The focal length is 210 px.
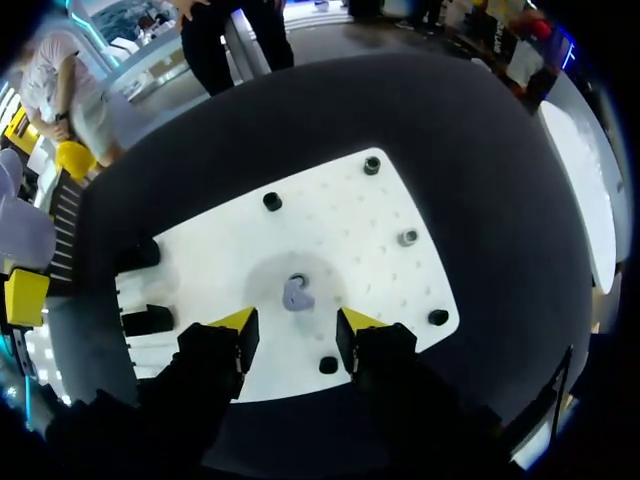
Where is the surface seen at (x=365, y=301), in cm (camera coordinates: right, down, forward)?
(3.7, 4.3, 12.7)

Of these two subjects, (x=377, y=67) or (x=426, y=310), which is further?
(x=377, y=67)

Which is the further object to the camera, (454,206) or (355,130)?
(355,130)

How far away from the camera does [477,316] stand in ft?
0.372

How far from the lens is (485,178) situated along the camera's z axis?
14.2 cm

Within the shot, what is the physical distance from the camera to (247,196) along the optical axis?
0.160 metres

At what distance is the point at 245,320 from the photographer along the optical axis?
9.4 cm

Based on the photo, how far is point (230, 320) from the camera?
9.3 cm

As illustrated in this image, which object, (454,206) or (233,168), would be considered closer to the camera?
(454,206)

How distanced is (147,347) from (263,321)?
12.9 cm

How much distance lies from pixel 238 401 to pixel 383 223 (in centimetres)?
17.2

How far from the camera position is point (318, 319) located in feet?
0.420

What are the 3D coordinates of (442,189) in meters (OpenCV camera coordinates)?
(0.110, -0.037, 0.146)

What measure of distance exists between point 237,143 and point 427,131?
0.185 meters

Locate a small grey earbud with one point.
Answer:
(297, 294)

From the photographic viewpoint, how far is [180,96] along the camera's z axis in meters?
1.402

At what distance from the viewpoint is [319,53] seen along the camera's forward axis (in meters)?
1.300

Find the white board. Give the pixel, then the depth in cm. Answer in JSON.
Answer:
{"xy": [345, 214], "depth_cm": 14.5}

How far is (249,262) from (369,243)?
0.083 m
